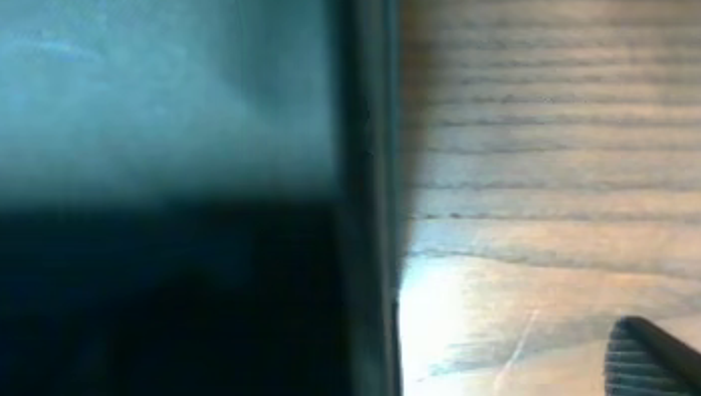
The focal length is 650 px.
**What's the camera depth reading for the spot at (489, 179), in centimetres? Just the number.**
13.6

**the depth at the spot at (189, 195), in centimetres? Just the number.**
13.7

**Find out if the spot at (406, 143) is farther than 20 centimetres from the camera**
No

**How far back from the lens is the spot at (589, 151), in centimetres? Just the number.**
13.1

**Would you say the spot at (597, 234) sits under 30 centimetres away from the camera?**
Yes

